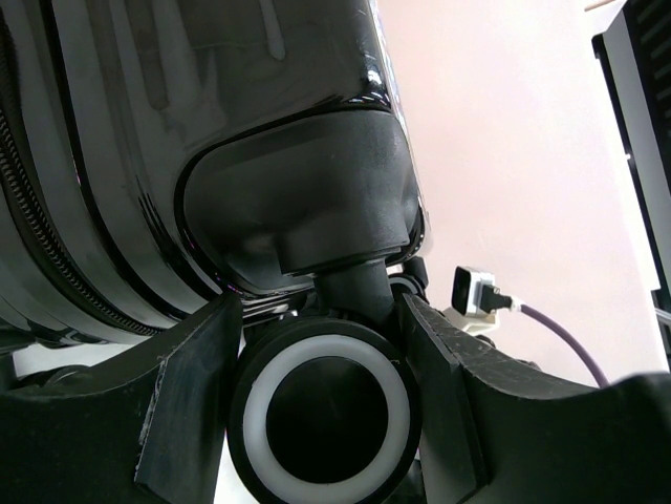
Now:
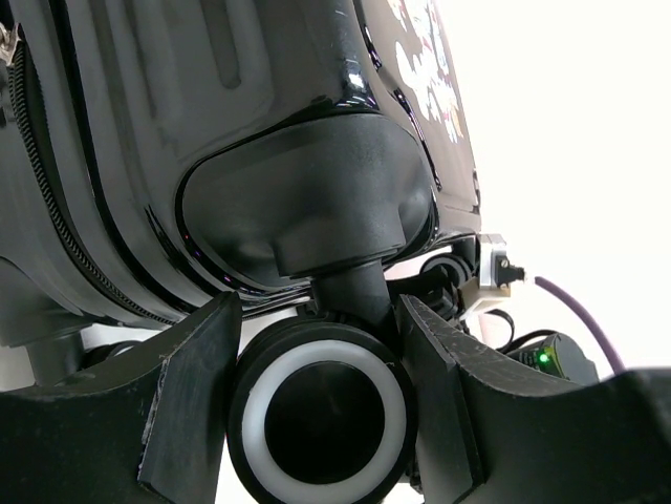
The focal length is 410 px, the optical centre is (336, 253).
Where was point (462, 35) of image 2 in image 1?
[396, 61]
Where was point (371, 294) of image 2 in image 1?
moved
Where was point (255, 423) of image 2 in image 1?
moved
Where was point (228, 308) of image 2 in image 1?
on the gripper
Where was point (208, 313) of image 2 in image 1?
on the gripper
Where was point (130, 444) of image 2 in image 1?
on the gripper
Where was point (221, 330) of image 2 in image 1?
on the gripper
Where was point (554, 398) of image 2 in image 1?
on the gripper
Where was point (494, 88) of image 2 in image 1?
[426, 113]
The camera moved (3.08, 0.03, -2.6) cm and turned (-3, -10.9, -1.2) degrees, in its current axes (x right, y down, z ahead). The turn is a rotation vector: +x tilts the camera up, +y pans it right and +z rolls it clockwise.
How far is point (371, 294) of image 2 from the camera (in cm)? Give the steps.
Match in image 1: it moved, so can't triangulate
Depth ~ 13.4 cm
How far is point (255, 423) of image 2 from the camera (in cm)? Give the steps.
Match in image 1: it moved, so can't triangulate
Depth ~ 10.8 cm
